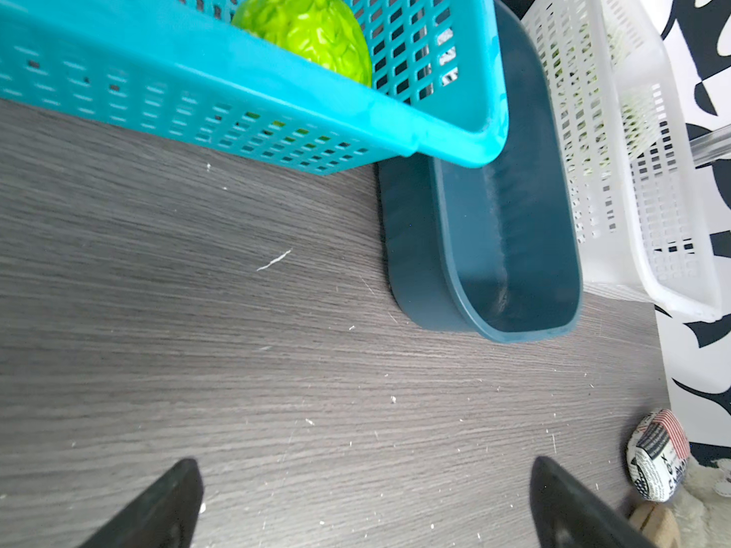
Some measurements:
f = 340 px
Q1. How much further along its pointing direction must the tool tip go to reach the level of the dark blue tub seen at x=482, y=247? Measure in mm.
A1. 223

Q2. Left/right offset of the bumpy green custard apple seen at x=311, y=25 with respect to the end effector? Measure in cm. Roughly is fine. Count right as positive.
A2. -2

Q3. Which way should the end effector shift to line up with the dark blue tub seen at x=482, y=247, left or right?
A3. right

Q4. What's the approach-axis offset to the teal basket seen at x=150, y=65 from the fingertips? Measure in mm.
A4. 21

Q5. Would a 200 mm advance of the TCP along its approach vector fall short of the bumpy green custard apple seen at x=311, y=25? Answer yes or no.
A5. no

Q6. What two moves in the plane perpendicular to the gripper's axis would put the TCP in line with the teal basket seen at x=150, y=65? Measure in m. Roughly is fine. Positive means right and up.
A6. (-0.04, 0.10)

